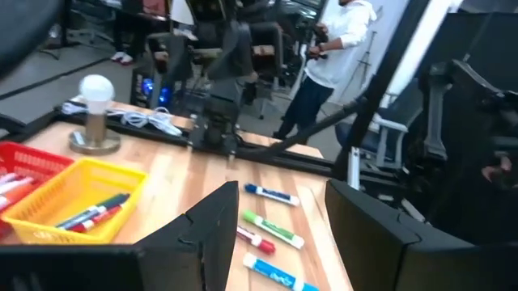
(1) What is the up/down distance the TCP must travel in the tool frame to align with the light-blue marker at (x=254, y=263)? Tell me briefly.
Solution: Estimate: 244 mm down.
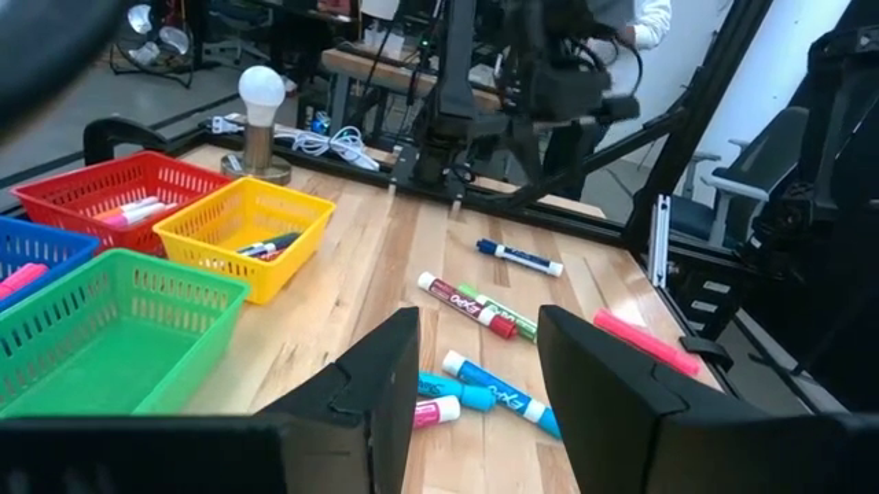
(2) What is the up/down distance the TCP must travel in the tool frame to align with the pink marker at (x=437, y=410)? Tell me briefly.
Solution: Estimate: 175 mm down.
